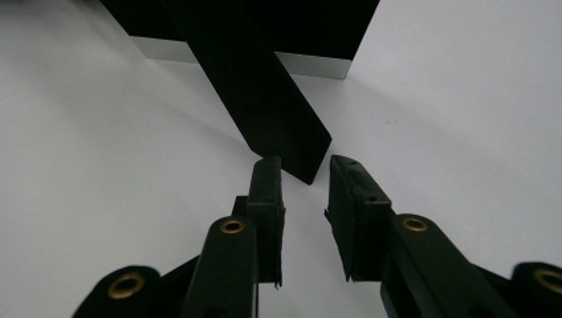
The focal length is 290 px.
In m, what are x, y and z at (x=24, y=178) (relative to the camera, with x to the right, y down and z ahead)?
(-0.162, 0.012, 0.181)

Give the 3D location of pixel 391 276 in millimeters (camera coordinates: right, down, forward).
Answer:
(28, 29, 71)

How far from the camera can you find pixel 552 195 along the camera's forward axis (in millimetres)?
189

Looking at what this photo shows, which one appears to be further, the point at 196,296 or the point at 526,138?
the point at 526,138

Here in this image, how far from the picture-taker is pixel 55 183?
180mm

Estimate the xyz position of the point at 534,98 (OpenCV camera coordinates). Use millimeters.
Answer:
(198, -47, 223)

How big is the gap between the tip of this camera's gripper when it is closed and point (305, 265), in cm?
7.6

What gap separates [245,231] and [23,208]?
181 millimetres

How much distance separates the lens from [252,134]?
6.99 inches

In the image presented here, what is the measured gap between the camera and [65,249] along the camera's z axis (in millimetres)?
164

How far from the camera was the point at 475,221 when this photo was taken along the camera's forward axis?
179 millimetres

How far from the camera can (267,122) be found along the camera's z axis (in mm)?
163

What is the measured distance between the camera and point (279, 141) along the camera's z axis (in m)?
0.170

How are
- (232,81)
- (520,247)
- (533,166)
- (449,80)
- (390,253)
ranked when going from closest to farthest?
(390,253) → (232,81) → (520,247) → (533,166) → (449,80)

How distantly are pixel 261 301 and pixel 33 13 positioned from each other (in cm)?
29.3

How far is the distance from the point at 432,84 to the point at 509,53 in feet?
0.270

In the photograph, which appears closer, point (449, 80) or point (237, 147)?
point (237, 147)

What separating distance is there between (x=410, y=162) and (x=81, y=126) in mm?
227

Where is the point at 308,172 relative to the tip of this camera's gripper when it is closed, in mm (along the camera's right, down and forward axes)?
(8, 2, 66)

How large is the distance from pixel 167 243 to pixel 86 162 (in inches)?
3.12

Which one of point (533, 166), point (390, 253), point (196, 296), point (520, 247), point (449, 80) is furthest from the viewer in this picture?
point (449, 80)

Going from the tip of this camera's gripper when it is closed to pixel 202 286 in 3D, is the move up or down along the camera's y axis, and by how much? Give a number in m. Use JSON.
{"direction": "down", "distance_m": 0.017}

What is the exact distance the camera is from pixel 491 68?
9.23 inches

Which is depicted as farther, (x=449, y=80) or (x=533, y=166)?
(x=449, y=80)

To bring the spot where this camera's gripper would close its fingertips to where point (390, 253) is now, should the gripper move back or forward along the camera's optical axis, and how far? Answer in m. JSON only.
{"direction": "back", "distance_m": 0.042}

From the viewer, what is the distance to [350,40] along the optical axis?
0.187 m

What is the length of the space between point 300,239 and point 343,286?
3.5cm
